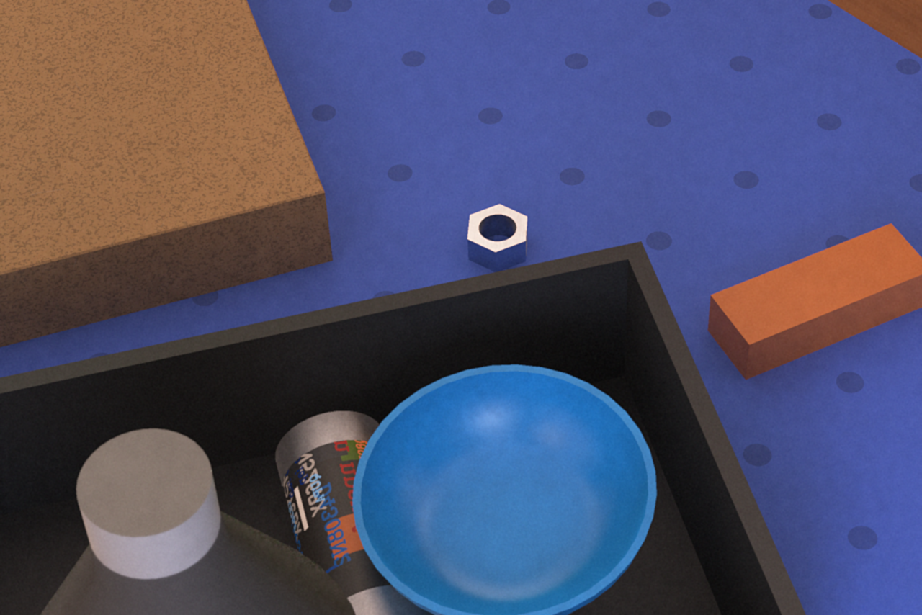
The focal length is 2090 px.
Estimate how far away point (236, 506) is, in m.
0.840
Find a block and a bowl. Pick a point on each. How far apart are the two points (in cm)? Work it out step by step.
Block: pixel (817, 301), depth ≈ 87.6 cm
Bowl: pixel (504, 493), depth ≈ 79.2 cm
Gap in the image plane ≈ 15.2 cm
Depth gap = 87.6 - 79.2 = 8.4 cm
Distance = sqrt(gap in the image plane^2 + depth gap^2) = sqrt(15.2^2 + 8.4^2) = 17.4 cm
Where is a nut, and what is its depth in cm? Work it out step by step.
Pixel: (498, 225)
Edge pixels: (467, 238), (527, 238)
Apparent size = 527 - 467 = 60 px
Actual size ≈ 2.6 cm
Distance = focal length * actual size / apparent size = 2090 * 2.6 / 60 = 90.6 cm
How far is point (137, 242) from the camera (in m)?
0.885
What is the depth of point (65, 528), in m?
0.835
